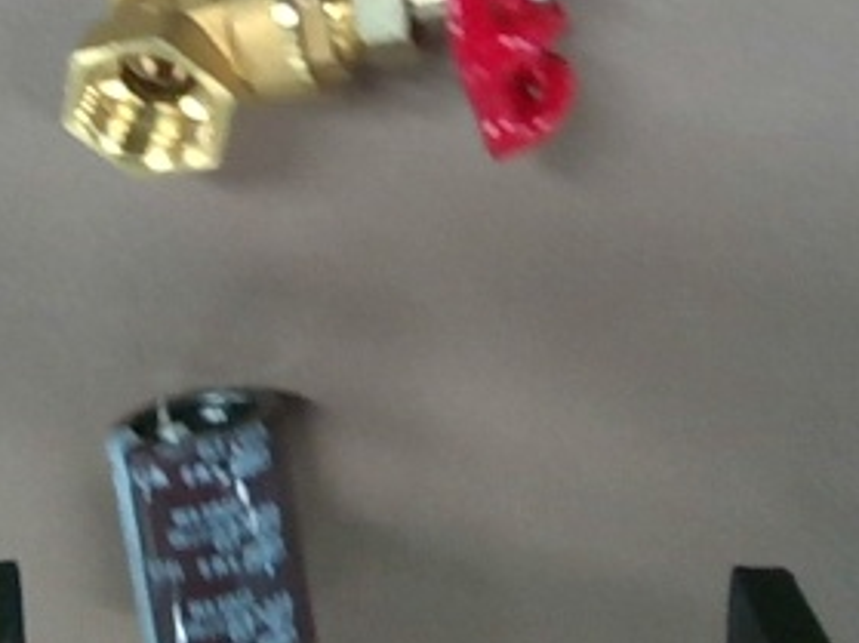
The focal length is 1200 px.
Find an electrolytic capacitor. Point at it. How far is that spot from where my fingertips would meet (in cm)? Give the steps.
Where the fingertips would meet: pixel (375, 633), depth: about 16.4 cm
Electrolytic capacitor: pixel (213, 543), depth: about 19.7 cm
Forward = object depth - fingertip depth = 19.7 - 16.4 = 3.3 cm
Right of the fingertips: about -2.9 cm
Down from the fingertips: about -0.3 cm
Distance = sqrt(forward^2 + right^2 + down^2) = sqrt(3.3^2 + (-2.9)^2 + (-0.3)^2) = 4.4 cm
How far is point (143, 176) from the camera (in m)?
0.21
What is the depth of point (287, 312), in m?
0.22
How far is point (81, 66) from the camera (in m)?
0.17
